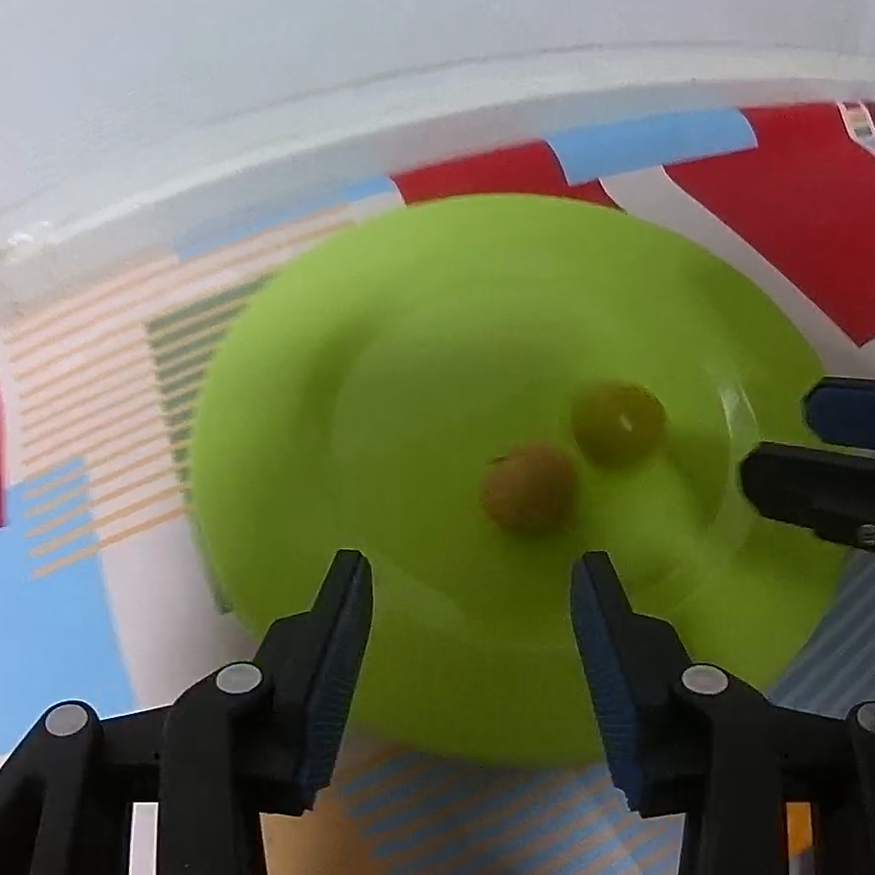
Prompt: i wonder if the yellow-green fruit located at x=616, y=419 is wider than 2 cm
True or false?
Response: true

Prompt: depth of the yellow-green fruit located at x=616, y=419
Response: 18.4 cm

